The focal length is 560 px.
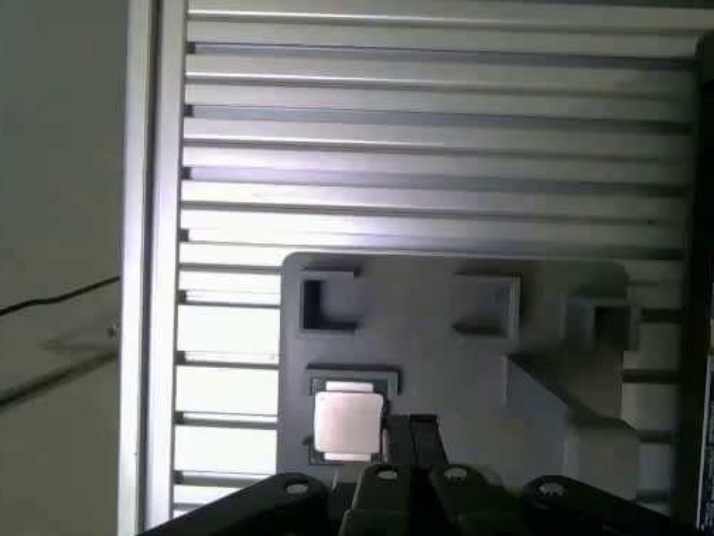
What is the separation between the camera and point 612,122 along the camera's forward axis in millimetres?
348

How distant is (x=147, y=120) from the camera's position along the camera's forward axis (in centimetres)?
35.6

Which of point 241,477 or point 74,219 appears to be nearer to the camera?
point 241,477

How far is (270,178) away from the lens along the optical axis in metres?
0.358

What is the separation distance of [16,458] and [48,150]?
0.674 metres

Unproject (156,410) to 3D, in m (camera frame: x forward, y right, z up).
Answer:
(0.365, -0.131, -0.093)

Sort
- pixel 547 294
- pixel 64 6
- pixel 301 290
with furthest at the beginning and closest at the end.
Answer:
pixel 64 6
pixel 547 294
pixel 301 290

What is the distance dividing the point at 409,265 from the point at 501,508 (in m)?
0.256

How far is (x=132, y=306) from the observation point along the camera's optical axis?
0.361m

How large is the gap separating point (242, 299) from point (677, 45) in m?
0.318

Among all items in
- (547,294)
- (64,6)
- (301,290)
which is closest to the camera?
(301,290)

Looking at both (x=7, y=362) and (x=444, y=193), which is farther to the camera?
(x=7, y=362)

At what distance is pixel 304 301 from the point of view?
318mm

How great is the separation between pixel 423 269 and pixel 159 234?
6.72 inches

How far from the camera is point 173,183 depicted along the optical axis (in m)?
0.358

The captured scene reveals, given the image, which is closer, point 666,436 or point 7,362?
point 666,436

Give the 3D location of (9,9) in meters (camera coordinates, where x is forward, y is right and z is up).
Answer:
(1.196, -0.745, 0.554)

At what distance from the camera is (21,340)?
3.982 feet

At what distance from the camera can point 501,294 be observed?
1.077 ft

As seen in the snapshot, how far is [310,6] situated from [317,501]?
324 mm

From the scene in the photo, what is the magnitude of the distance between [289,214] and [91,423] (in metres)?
1.067

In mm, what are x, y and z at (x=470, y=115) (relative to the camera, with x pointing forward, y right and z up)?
(351, 71, 96)

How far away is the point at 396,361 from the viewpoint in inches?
13.82
